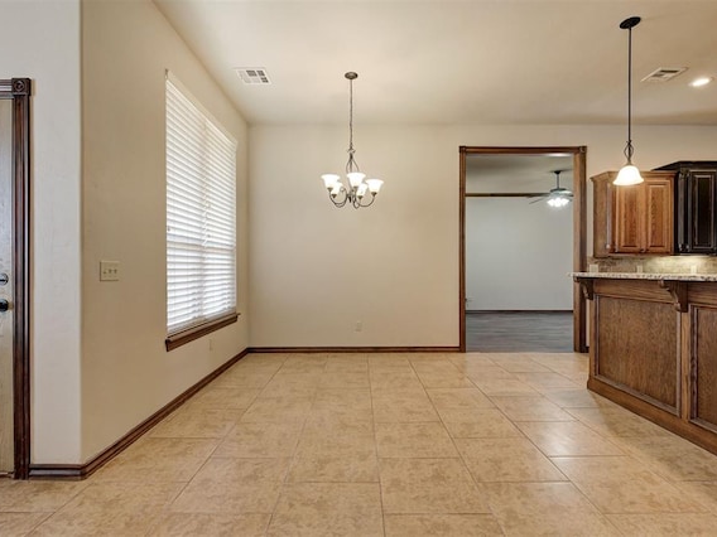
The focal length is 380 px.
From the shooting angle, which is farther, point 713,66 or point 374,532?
point 713,66

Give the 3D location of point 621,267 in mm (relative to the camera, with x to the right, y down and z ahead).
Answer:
(3460, -9, 5054)

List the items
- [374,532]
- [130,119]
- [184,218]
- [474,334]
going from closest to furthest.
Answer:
[374,532] < [130,119] < [184,218] < [474,334]

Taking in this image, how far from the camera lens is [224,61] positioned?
3.51 meters

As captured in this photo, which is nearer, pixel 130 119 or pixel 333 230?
pixel 130 119

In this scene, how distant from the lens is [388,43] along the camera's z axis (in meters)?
3.21

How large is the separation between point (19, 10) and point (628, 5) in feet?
12.7

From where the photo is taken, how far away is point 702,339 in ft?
7.85

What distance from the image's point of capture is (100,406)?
2.18 m

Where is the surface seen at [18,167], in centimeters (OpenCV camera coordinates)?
(-180, -54, 203)

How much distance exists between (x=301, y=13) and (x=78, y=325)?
8.45ft

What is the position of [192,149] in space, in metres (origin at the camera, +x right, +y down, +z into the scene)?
(-1.48, -1.07, 3.42)

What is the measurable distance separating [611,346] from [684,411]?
84cm

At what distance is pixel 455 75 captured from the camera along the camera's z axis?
148 inches

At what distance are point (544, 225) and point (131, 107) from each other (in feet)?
29.9

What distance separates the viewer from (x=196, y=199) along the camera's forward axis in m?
3.54

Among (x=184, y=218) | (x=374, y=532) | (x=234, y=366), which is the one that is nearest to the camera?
(x=374, y=532)

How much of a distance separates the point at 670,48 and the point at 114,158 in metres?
4.48

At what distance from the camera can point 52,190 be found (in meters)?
2.04

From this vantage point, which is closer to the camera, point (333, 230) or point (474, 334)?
point (333, 230)

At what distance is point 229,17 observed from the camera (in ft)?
9.50

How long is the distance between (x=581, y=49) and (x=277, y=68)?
2.73 m

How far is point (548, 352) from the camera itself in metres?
5.15
